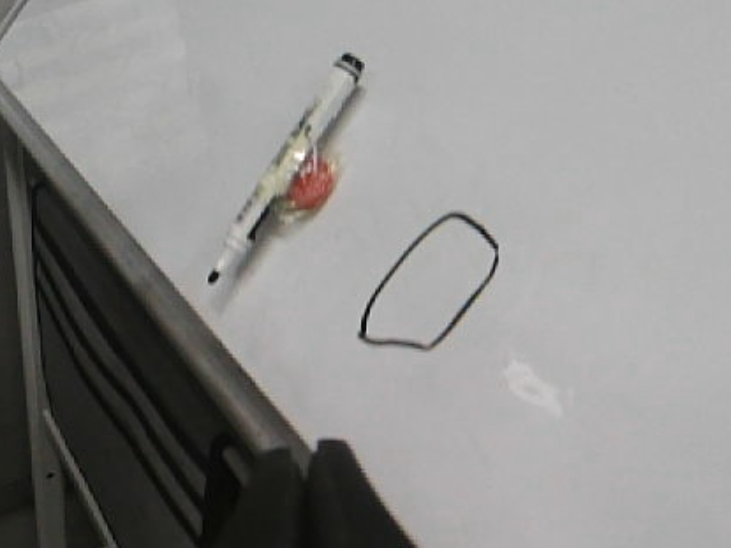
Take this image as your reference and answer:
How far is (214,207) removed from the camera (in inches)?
19.29

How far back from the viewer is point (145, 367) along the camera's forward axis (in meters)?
0.637

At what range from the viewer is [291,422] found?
39.8 centimetres

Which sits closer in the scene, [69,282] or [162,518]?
[162,518]

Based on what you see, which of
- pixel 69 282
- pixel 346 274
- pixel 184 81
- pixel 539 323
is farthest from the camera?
pixel 69 282

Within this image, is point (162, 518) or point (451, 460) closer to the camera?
point (451, 460)

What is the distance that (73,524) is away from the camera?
4.020ft

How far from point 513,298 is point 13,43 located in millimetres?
572

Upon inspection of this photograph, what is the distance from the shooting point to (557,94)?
376 mm

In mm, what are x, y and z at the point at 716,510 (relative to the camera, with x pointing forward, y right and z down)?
(282, 110, 74)

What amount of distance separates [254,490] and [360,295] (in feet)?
1.001

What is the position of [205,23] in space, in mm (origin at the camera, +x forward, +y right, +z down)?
(566, -106, -165)

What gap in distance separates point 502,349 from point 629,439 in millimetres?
61

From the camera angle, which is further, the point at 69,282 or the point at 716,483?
the point at 69,282

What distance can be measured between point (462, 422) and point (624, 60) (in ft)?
0.529

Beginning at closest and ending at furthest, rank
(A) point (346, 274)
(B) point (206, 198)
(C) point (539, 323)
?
(C) point (539, 323) < (A) point (346, 274) < (B) point (206, 198)

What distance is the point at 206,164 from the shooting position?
509 millimetres

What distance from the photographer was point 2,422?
123.6cm

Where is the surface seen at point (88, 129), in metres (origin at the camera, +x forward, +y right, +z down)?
(0.608, -0.198, -0.104)

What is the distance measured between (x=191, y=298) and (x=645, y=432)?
10.24 inches

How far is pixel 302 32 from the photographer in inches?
19.67

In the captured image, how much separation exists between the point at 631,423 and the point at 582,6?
0.611ft

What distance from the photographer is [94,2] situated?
0.671 m
